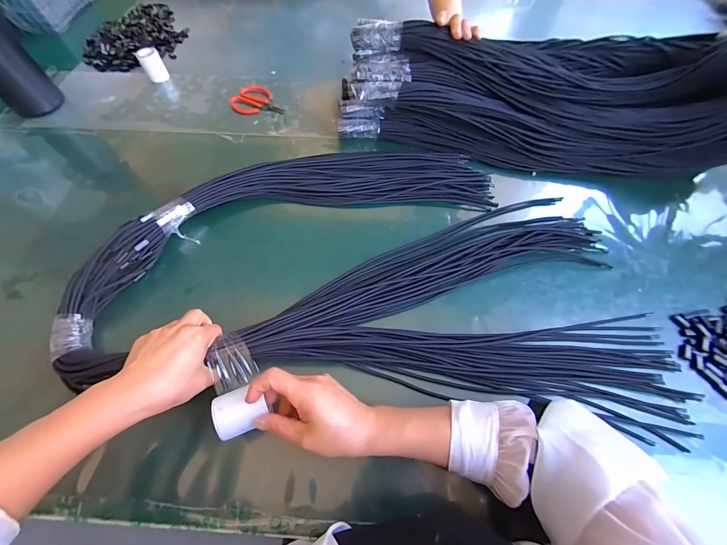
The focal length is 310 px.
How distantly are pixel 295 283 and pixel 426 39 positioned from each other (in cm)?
46.5

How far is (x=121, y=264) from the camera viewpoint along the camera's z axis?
41.9cm

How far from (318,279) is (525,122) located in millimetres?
449

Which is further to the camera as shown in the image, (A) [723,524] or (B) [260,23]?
(B) [260,23]

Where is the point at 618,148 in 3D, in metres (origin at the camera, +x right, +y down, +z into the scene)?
(0.429, -0.210, 0.517)

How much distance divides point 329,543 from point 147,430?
0.258 metres

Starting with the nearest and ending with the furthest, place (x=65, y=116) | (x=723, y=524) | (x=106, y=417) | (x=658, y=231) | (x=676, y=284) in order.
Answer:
1. (x=106, y=417)
2. (x=723, y=524)
3. (x=676, y=284)
4. (x=658, y=231)
5. (x=65, y=116)

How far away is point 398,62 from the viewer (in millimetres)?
532

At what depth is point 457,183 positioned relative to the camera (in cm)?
51.0

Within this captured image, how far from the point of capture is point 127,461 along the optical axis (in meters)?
0.343

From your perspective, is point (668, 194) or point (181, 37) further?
point (181, 37)

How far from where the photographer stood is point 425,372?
382 millimetres

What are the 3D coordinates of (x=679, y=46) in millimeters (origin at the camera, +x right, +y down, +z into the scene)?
(554, -396, 537)

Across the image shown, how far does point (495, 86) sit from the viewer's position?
20.72 inches

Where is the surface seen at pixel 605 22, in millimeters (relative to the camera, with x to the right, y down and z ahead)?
(828, -855, 1048)

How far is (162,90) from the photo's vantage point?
0.666 metres

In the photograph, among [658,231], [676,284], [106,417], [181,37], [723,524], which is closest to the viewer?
[106,417]

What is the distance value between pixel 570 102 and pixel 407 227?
14.43 inches

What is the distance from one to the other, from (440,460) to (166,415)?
1.032 ft

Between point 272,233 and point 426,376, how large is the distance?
31.2 cm

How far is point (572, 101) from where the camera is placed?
0.533 meters

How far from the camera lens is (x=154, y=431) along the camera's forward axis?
0.355m

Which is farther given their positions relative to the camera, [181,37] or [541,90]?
[181,37]
